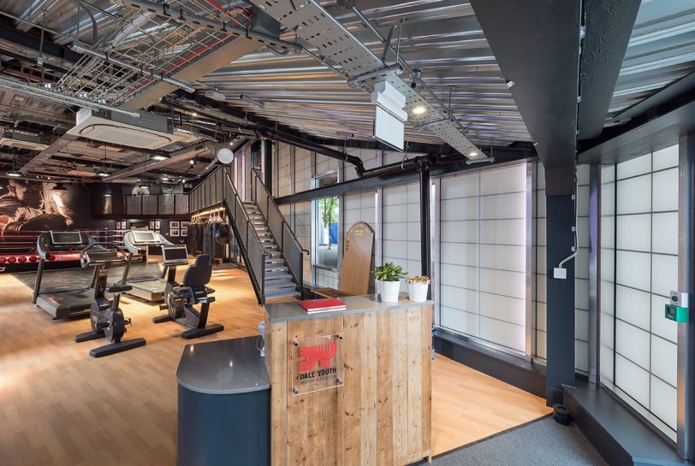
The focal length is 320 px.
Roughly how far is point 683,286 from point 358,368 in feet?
8.10

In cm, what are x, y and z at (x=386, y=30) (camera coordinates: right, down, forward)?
(24, -124, 197)

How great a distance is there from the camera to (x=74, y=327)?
6.05 m

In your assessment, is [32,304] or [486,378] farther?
[32,304]

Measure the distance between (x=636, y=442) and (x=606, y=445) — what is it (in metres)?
0.21

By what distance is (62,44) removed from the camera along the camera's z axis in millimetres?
3191

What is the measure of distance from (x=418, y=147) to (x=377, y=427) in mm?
3812

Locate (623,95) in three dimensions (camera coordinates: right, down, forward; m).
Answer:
(1.85, -0.93, 2.17)

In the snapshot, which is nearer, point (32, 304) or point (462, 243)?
point (462, 243)

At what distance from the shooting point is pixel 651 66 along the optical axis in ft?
5.75

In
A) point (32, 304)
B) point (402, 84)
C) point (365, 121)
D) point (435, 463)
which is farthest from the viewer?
point (32, 304)

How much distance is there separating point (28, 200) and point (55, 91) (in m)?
15.3

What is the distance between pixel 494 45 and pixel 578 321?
3.67 meters

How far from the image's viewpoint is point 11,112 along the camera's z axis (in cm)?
562

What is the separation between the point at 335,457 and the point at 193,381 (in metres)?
1.11

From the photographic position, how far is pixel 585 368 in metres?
3.66

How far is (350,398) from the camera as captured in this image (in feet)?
7.63

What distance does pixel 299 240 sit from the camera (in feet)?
32.4

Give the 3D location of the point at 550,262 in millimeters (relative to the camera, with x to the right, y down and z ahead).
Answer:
(2196, 324, 3486)

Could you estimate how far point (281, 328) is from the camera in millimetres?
2133

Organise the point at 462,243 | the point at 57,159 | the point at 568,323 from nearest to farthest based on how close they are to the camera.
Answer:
the point at 568,323
the point at 462,243
the point at 57,159

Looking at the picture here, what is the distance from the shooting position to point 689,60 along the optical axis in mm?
1675

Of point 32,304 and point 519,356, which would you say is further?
point 32,304
